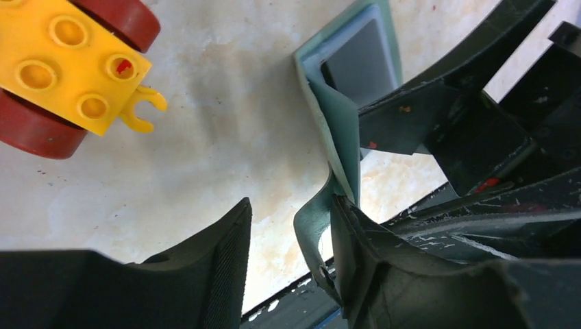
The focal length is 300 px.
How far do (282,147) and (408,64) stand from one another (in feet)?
0.453

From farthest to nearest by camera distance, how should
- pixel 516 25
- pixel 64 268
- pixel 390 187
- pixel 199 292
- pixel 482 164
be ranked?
pixel 390 187
pixel 482 164
pixel 516 25
pixel 199 292
pixel 64 268

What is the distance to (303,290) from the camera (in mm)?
249

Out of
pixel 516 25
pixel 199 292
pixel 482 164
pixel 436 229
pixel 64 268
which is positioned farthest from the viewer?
pixel 482 164

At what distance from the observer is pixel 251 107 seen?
0.168 metres

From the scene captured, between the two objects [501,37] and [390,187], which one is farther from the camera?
[390,187]

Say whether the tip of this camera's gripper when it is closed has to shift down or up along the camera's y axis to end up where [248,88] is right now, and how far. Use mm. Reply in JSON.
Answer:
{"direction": "up", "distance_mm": 61}

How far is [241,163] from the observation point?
175mm

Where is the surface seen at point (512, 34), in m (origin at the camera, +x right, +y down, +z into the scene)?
(0.106, -0.063, 0.143)

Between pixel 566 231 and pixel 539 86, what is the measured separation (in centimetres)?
8.0

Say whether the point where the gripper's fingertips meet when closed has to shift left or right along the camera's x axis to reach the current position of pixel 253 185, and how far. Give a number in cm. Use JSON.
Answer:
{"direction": "left", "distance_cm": 2.6}

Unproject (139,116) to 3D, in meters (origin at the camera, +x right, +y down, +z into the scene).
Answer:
(-0.071, -0.022, 0.133)

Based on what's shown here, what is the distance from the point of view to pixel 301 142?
199 mm

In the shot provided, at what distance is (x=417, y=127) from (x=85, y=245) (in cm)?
18.5

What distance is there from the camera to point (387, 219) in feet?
1.004

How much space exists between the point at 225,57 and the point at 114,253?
0.367 feet

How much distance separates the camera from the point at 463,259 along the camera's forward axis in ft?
0.444

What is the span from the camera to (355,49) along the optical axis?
8.04 inches

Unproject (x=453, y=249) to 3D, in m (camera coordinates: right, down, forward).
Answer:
(0.069, 0.037, 0.127)

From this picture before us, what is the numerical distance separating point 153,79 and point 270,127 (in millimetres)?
70

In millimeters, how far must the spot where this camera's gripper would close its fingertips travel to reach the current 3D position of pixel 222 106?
64

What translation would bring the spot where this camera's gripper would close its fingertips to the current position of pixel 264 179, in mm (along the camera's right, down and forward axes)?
(-20, -9, 40)

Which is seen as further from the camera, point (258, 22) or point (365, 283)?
point (258, 22)

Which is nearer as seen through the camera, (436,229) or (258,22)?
(436,229)

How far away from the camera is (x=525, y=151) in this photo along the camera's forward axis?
145 mm

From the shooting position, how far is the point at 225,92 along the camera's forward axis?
6.11 inches

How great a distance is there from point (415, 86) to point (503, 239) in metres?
0.085
